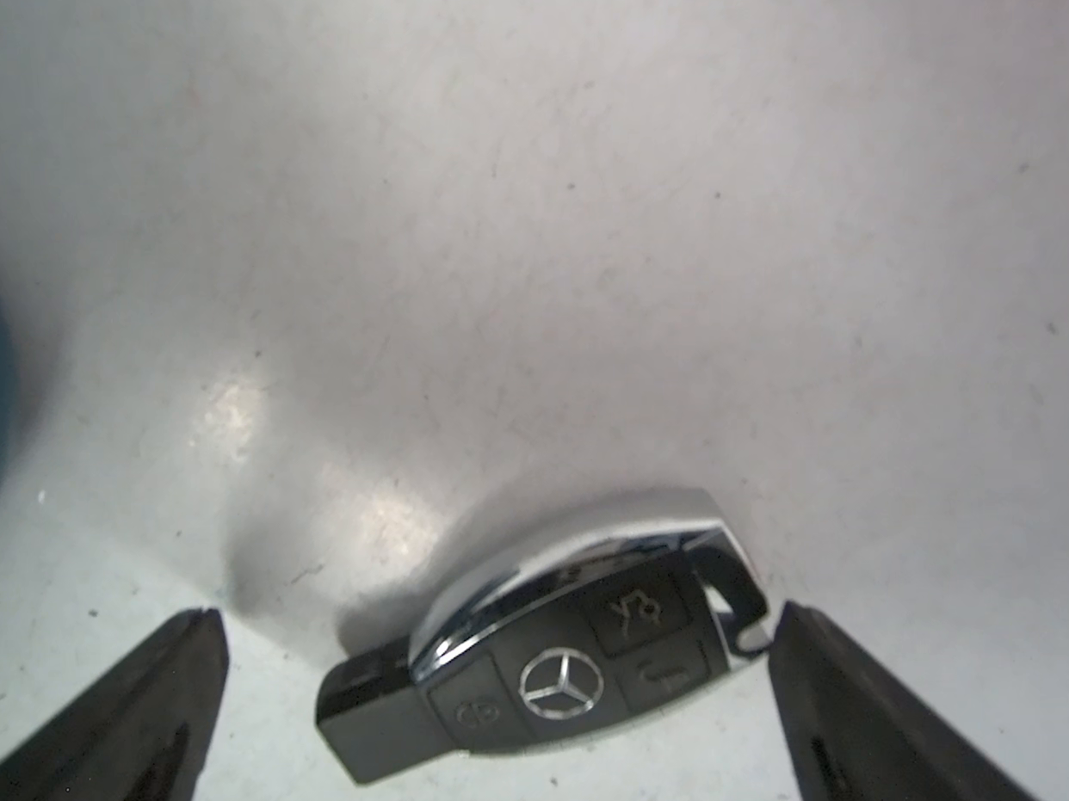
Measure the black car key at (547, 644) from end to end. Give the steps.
Actual size ≈ 7.5 cm
Edges: (334, 751), (741, 548)
Size in pixels = √((741 − 334)² + (751 − 548)²) = 455 px
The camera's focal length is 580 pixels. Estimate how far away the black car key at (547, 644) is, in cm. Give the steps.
Depth = focal length × actual size ÷ size in pixels = 580 × 7.5 ÷ 455 = 9.6 cm
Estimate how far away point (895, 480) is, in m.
0.098
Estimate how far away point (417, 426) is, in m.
0.093
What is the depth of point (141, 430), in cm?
9.2
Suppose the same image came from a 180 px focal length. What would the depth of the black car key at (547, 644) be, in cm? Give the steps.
Depth = focal length × actual size ÷ size in pixels = 180 × 7.5 ÷ 455 = 3.0 cm
